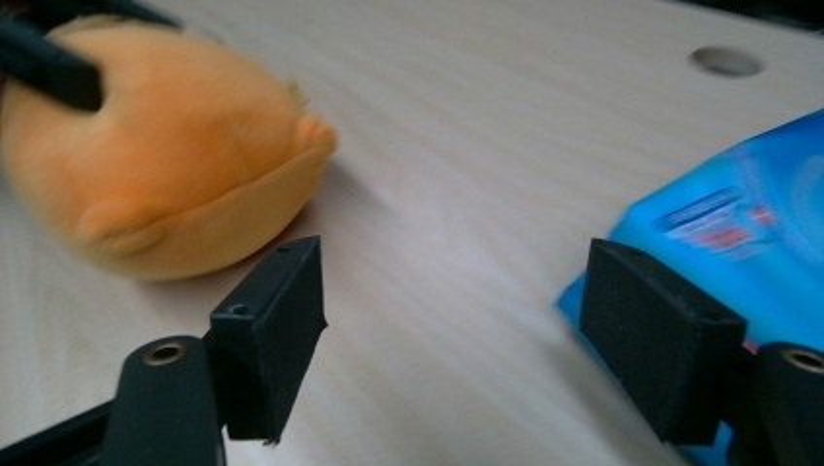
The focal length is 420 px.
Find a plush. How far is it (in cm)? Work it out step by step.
Pixel: (170, 179)
Opposite edges: (81, 256), (220, 47)
Apparent size = √((220 - 81)² + (256 - 47)²) = 251 px
Actual size ≈ 10.5 cm
Distance = focal length × actual size / apparent size = 420 × 10.5 / 251 = 17.6 cm
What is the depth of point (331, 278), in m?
0.210
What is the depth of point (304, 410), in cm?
16.7
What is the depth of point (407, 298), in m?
0.199
